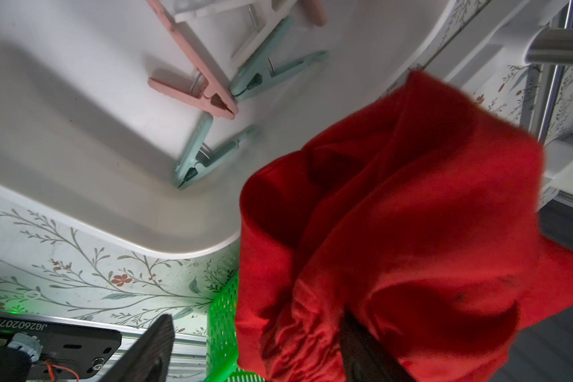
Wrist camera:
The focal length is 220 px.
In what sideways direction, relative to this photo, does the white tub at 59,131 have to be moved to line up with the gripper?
right
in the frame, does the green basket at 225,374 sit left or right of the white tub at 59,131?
right
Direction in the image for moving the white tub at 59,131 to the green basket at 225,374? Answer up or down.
down
